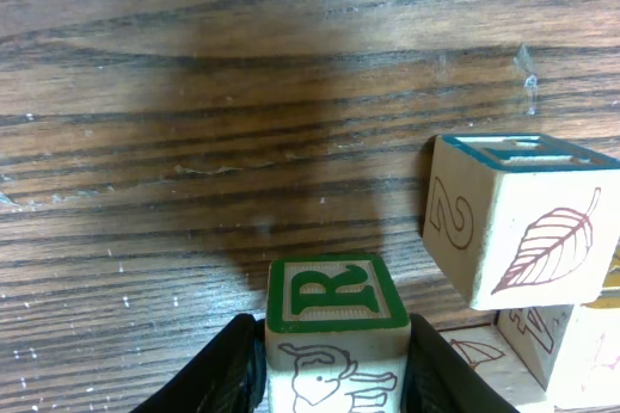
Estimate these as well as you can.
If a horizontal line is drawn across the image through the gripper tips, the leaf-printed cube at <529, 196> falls above it.
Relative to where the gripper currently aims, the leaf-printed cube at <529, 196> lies 39 mm right and 42 mm up.
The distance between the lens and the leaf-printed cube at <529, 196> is 71 mm.
